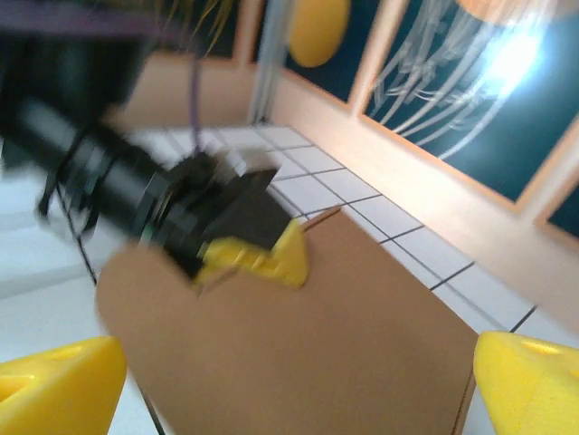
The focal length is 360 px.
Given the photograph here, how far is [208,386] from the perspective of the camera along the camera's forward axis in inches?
6.00

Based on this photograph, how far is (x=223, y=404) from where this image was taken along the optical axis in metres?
0.150

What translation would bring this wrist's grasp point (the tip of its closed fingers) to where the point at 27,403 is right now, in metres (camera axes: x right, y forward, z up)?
(-0.048, -0.030, 0.002)

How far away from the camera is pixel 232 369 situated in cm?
16.1

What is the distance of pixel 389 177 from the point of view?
0.656 meters

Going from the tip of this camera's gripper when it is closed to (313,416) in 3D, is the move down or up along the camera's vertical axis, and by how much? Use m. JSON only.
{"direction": "down", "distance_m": 0.054}

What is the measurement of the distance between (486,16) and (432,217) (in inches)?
11.86

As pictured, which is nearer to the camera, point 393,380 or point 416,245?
point 393,380

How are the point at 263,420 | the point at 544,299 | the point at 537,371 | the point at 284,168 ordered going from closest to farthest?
the point at 537,371 < the point at 263,420 < the point at 544,299 < the point at 284,168

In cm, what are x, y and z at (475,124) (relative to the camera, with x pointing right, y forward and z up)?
(27.5, 52.5, 14.3)

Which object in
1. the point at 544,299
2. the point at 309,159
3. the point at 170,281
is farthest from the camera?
the point at 309,159

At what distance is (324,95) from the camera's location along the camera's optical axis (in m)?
0.741

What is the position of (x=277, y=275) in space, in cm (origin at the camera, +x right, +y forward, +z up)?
(-0.7, 20.4, -3.1)

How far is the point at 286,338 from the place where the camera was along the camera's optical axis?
0.603 ft

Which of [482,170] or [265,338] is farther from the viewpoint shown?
[482,170]

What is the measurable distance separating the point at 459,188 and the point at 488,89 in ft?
0.484

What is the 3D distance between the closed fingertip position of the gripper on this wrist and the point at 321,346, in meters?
0.103

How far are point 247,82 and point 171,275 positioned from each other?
734 mm

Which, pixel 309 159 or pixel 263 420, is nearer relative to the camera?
pixel 263 420

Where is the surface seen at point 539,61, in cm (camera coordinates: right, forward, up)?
(31.9, 45.1, 20.4)

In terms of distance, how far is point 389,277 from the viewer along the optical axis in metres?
0.257

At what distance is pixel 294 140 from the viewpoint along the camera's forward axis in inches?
30.61

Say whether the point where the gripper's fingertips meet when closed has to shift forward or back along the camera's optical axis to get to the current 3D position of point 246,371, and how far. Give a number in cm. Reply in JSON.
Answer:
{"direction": "forward", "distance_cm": 7.0}

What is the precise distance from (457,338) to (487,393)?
0.546 feet

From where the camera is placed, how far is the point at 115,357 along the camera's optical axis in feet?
0.297

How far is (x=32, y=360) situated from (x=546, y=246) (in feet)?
1.887

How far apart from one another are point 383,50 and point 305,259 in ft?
1.747
